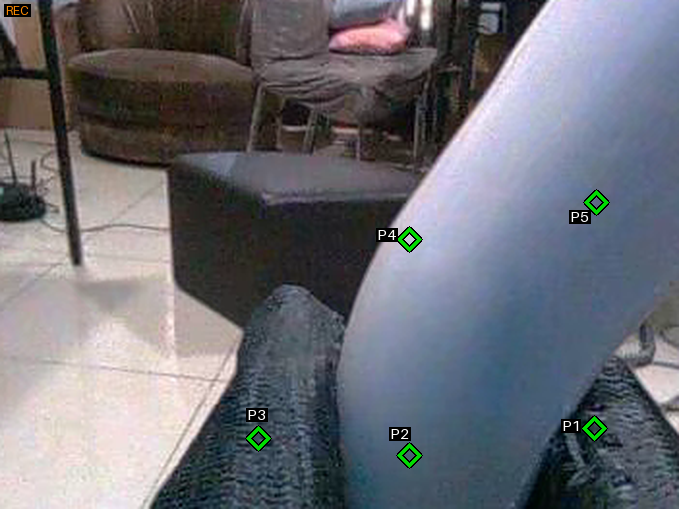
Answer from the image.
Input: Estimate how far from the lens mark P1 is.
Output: Around 0.069 m.
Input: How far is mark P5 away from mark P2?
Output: Close to 0.026 m.
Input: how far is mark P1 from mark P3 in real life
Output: Straight line: 0.029 m.
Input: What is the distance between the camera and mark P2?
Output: 0.066 m from the camera.
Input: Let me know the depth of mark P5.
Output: About 0.060 m from the camera.
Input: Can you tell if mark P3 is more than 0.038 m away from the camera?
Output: Yes.
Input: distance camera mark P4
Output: It's 0.069 m away.
